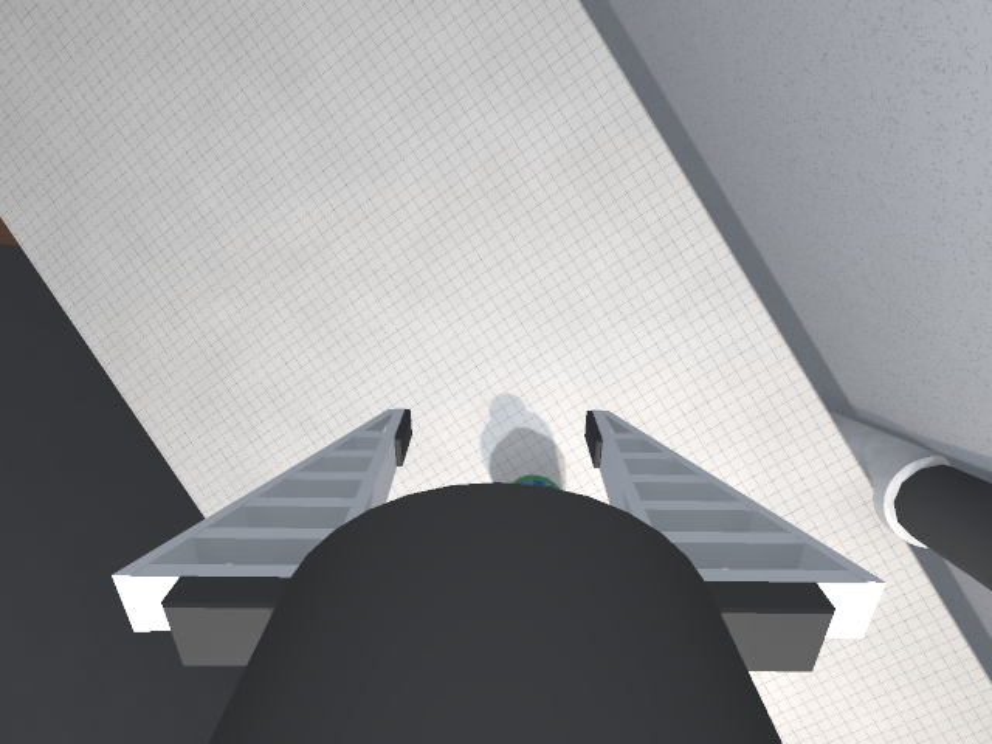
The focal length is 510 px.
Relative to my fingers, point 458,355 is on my left.
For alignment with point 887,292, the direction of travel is right.
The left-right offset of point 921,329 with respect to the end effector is 32.2 centimetres right.
